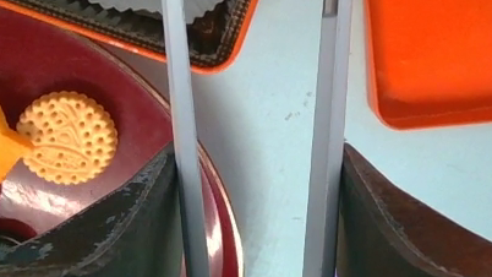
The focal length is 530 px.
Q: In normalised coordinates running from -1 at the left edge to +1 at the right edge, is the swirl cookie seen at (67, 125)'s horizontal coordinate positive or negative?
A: Negative
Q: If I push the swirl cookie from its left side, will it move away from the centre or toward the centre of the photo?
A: Toward the centre
